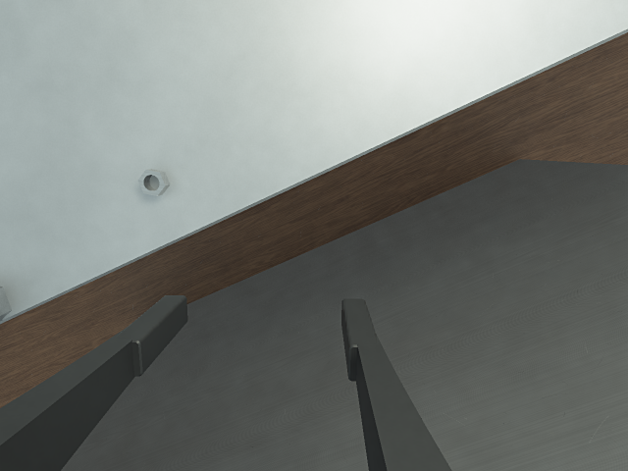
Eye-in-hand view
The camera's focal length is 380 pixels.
### How far is it from the fingertips to the nut at pixel column 146, row 183 in meters?
0.150

### How far is it from the fingertips to the point at column 593, row 398 in meters?
0.280

### How far is it from the fingertips to the point at column 116, row 115 in meters?
0.181

